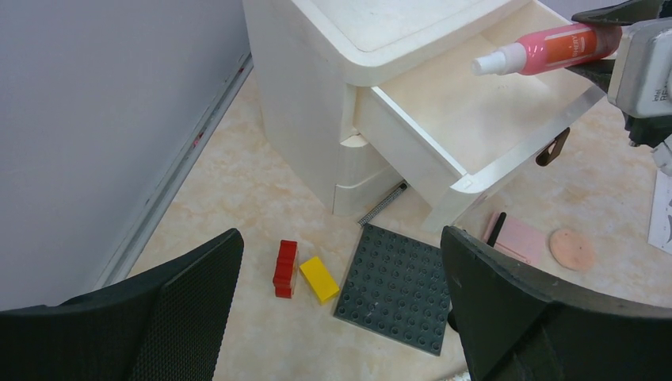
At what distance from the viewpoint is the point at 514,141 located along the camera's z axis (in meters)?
0.348

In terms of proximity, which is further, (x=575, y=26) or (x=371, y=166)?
(x=371, y=166)

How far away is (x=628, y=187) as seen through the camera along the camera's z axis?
1.742ft

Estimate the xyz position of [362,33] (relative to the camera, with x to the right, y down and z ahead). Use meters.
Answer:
(0.018, -0.134, 0.291)

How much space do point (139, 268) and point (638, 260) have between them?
25.96 inches

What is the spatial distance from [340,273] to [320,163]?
14.0 cm

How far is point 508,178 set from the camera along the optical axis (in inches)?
10.43

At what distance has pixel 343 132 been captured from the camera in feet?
1.086

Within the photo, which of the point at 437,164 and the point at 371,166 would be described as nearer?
the point at 437,164

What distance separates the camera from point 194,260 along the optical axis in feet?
0.334

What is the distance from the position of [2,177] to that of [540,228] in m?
0.616

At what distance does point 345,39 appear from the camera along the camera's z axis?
10.53 inches

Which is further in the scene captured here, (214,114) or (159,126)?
(214,114)

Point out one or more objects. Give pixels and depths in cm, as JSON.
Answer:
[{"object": "yellow brick", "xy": [318, 279], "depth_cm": 40.0}, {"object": "dark studded plate", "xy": [404, 286], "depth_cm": 41.8}, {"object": "red brick", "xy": [284, 267], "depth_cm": 36.1}]

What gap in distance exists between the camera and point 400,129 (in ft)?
0.914

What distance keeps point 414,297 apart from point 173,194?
14.15 inches

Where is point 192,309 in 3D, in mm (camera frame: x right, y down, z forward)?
(-43, 34, 98)

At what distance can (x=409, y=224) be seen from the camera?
0.472 meters
